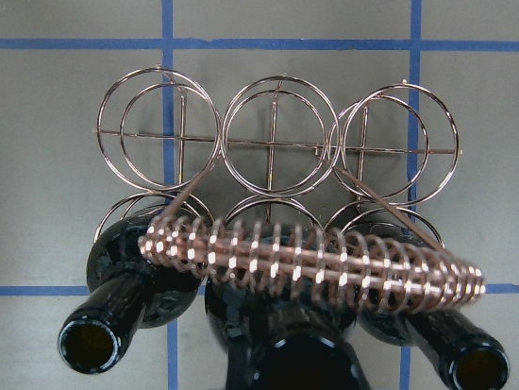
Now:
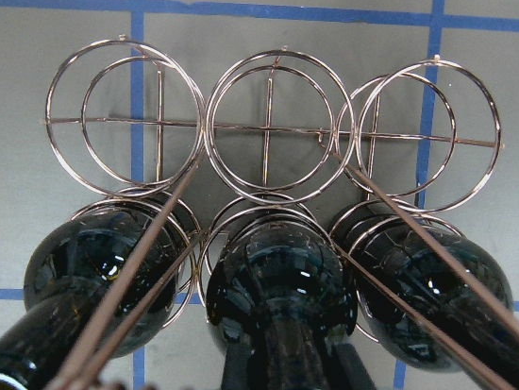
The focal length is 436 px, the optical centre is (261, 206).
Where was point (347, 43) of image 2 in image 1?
[341, 67]
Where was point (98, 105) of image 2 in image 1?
[136, 124]
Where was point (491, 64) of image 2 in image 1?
[464, 79]
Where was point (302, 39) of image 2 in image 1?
[303, 65]
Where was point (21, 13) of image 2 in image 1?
[72, 54]
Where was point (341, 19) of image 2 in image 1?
[335, 47]
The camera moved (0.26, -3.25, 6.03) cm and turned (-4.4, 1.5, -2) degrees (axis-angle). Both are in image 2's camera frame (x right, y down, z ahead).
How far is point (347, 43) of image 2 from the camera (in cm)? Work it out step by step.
Same point in image 1: (341, 67)
Lens distortion: small
Corrected for the turn = (341, 67) rotated by (4.4, -1.5, 2) degrees = (337, 33)
Disparity in x = 337 - 347 = -10 px
Pixels from centre = 337 - 261 = 76 px
Depth = (focal length * move right - pixels from centre * move ahead) / disparity = (436 * 0.26 - 76 * 6.03) / (-10) = (113.36 - 458.28) / (-10) = -344.92 / (-10) = 34.5 cm
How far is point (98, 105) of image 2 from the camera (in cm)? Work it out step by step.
Same point in image 1: (136, 124)
Lens distortion: small
Corrected for the turn = (136, 124) rotated by (4.4, -1.5, 2) degrees = (125, 83)
Disparity in x = 125 - 98 = 27 px
Pixels from centre = 125 - 261 = -136 px
Depth = (focal length * move right - pixels from centre * move ahead) / disparity = (436 * 0.26 - (-136) * 6.03) / 27 = (113.36 - (-820.08)) / 27 = 933.44 / 27 = 34.6 cm
